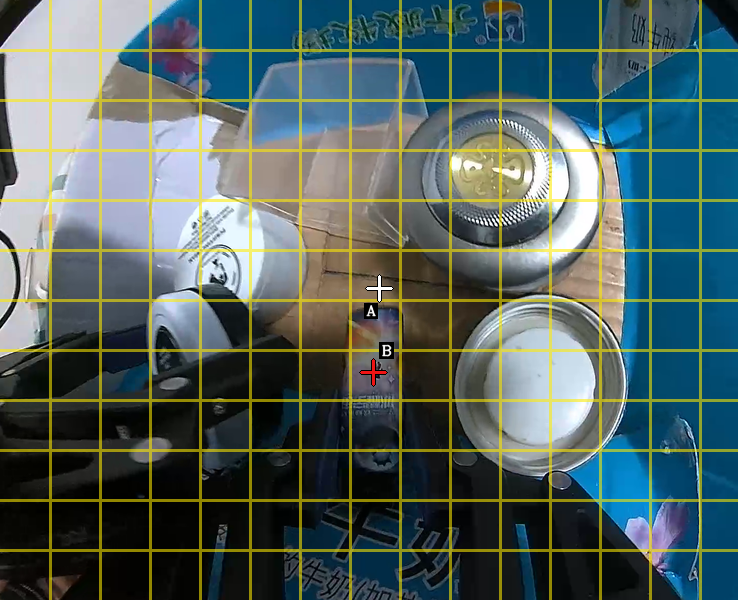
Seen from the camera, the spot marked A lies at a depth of 5.5 inches.
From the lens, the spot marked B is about 4.3 inches away.
